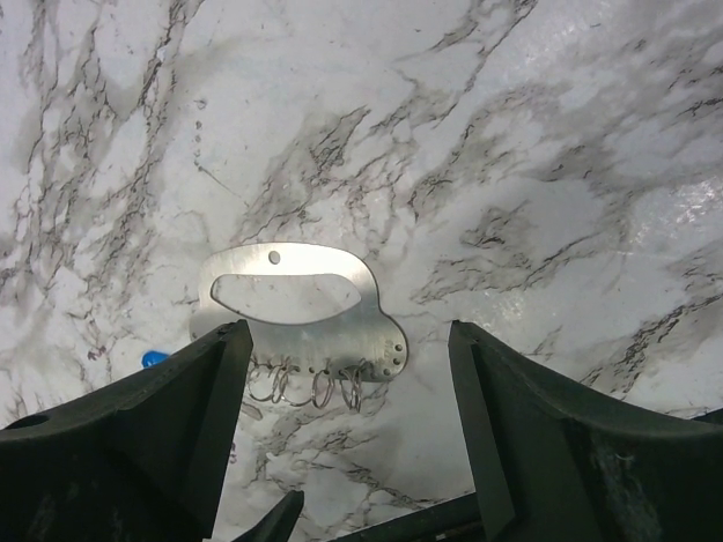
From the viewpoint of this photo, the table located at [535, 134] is 20 cm away.
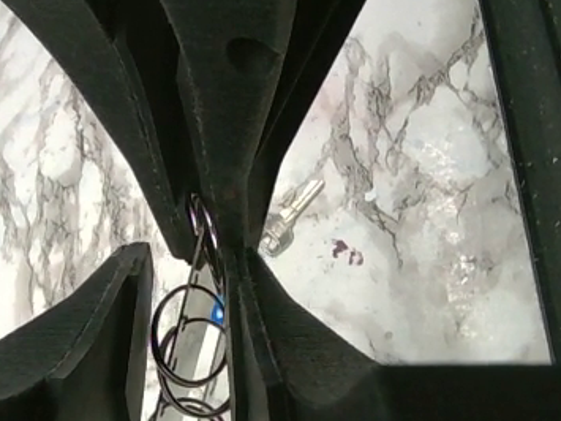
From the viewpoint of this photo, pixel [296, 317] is 10 cm away.
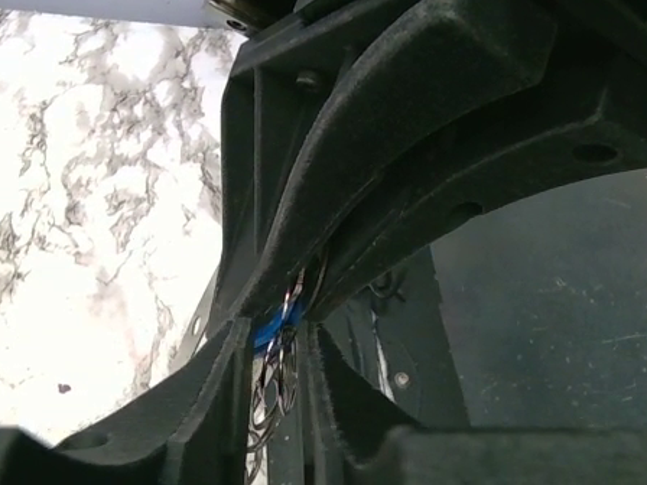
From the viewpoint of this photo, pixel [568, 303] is 52 cm away.
